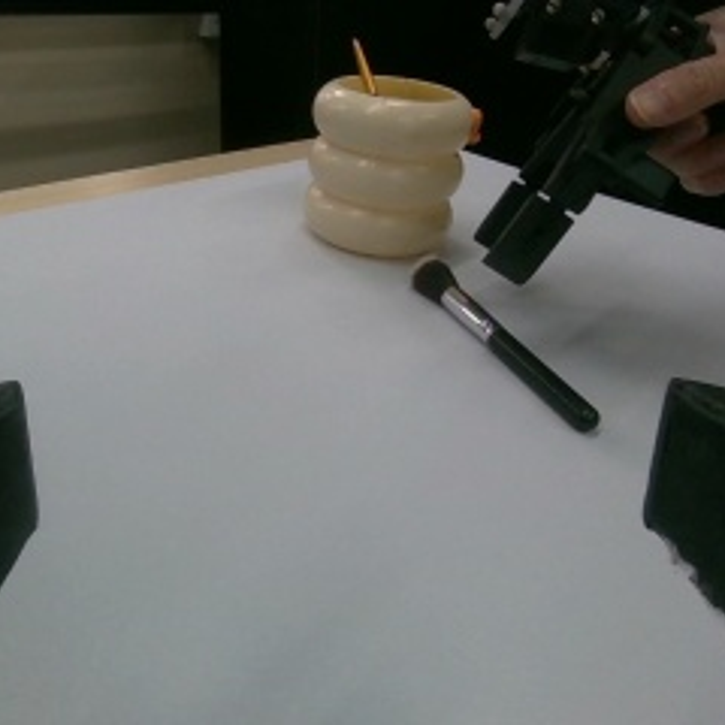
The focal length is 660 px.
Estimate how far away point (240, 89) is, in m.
1.502
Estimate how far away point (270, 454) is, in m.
0.263
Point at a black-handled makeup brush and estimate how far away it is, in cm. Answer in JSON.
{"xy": [433, 279], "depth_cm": 38.5}
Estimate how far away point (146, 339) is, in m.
0.326
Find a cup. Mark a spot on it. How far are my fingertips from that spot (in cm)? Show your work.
Where the fingertips would meet: at (327, 406), depth ≈ 11.4 cm
Cup: at (385, 161), depth ≈ 39.7 cm
Forward = object depth − fingertip depth = 39.7 − 11.4 = 28.3 cm
Right of the fingertips ≈ 5.9 cm
Down from the fingertips ≈ -13.0 cm
Straight-line distance = √(forward² + right² + down²) = √(28.3² + 5.9² + (-13.0)²) = 31.7 cm
